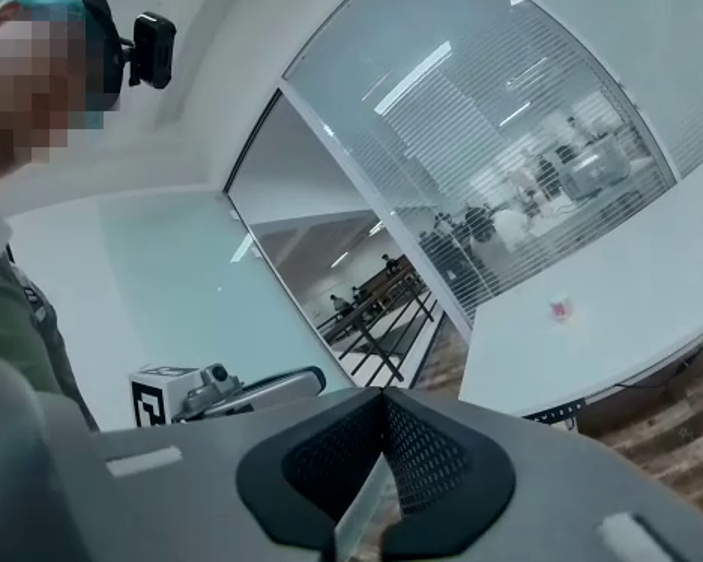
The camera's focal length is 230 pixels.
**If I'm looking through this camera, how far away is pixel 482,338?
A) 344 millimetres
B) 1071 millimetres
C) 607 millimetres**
C

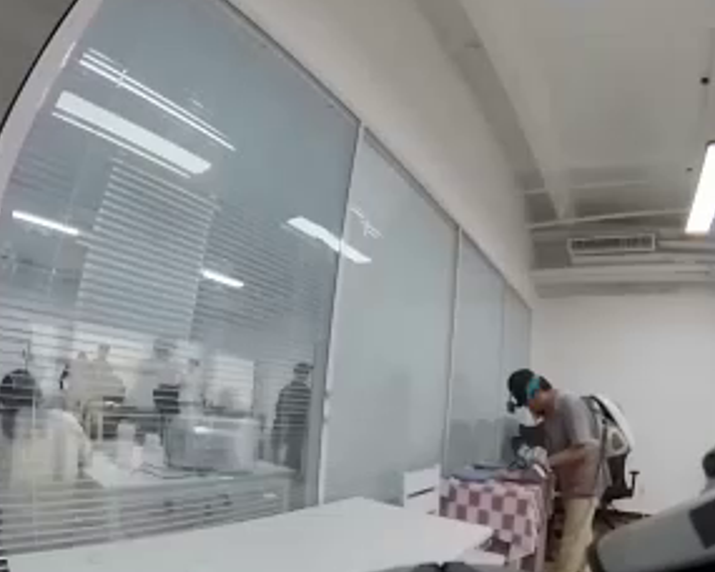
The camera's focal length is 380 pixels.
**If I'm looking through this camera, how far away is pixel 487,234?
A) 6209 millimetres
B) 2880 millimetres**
B

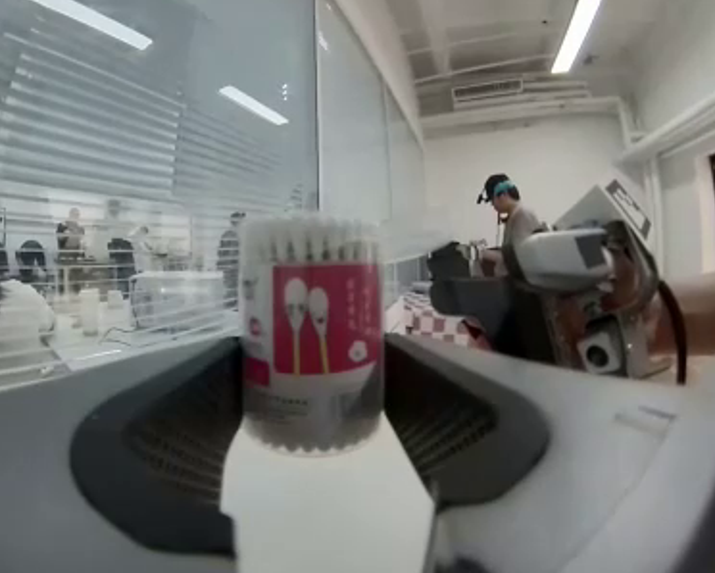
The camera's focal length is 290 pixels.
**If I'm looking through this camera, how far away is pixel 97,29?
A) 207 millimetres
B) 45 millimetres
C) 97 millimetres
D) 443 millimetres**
A

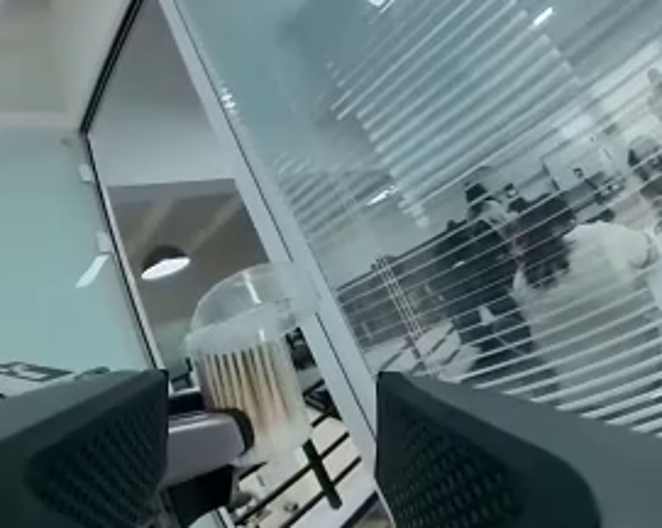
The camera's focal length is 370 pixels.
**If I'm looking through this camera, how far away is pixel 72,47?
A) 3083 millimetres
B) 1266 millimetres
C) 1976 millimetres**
B

